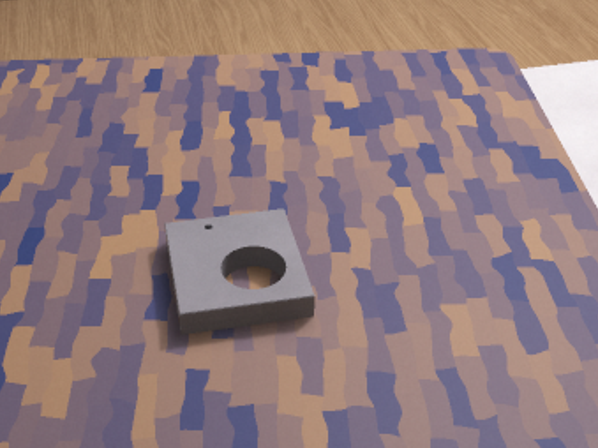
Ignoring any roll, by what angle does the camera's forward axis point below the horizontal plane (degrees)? 38°
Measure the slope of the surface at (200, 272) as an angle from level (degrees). 0°
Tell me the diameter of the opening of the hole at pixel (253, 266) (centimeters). 3.4cm
